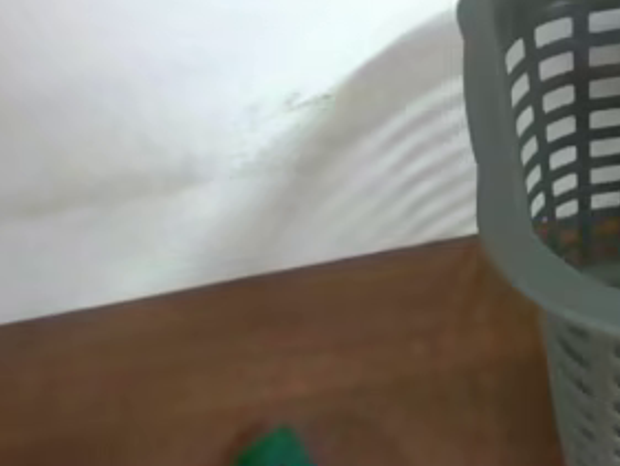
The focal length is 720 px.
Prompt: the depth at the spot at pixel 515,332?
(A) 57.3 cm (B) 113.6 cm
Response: A

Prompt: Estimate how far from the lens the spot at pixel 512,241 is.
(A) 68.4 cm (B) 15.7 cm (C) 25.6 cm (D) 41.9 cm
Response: C

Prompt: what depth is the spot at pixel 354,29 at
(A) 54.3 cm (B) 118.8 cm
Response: A

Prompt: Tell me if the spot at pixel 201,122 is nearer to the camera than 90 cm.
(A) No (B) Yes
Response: B

